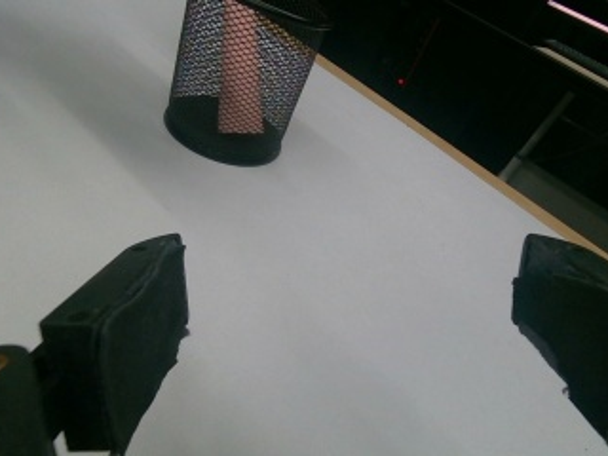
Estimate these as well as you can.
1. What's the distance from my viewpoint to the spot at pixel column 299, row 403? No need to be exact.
~6 in
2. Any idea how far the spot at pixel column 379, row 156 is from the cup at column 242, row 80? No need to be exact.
~7 in
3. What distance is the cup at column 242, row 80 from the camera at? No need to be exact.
~9 in
